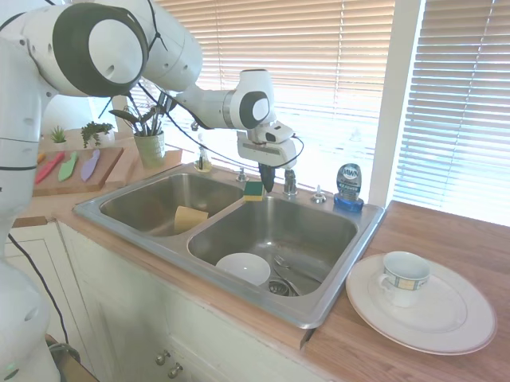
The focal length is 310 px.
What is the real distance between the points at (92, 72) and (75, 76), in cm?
1.9
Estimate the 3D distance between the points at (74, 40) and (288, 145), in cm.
54.7
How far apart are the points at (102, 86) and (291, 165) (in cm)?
52.9
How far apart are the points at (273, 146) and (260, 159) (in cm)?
8.7
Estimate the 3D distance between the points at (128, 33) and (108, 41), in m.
0.034
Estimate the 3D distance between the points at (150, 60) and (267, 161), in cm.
44.6
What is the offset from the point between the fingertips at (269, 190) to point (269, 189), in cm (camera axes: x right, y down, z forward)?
-0.1, -0.2, -1.4
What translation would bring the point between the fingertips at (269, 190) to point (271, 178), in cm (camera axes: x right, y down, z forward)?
0.3, -3.4, -3.3
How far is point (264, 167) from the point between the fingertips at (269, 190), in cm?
8.3
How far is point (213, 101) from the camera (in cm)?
72.8
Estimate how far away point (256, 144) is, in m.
0.839
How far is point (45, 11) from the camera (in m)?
0.348
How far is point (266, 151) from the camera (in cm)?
84.8
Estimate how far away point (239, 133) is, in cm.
91.4
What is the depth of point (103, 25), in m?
0.341
